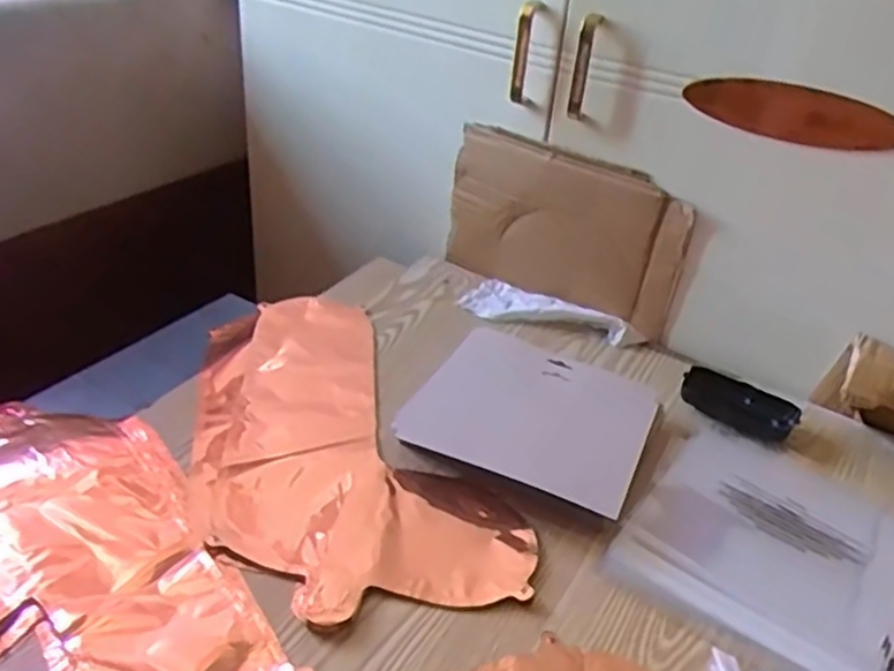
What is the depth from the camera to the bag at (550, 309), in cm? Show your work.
Opposite edges: (462, 295), (643, 340)
True size parallel to the image plane ≈ 20.9 cm
Apparent size = √((643 − 462)² + (340 − 295)²) = 187 px
Focal length ≈ 780 px
Distance = focal length × true size ÷ apparent size = 780 × 20.9 ÷ 187 = 87.2 cm
